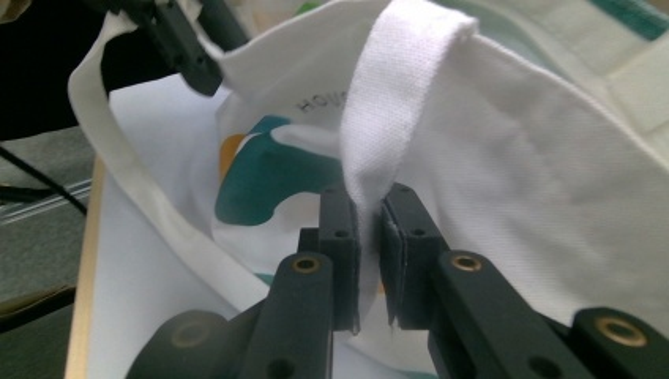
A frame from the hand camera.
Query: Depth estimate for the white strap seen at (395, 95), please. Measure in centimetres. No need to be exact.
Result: 9 centimetres.
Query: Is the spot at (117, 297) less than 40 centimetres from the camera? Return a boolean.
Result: True
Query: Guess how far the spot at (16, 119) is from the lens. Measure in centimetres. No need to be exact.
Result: 121 centimetres.
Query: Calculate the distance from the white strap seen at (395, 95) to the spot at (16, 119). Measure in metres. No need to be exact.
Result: 1.62 metres.
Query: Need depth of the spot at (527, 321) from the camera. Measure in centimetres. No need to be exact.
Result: 5 centimetres.
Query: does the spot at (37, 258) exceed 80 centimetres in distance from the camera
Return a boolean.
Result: True
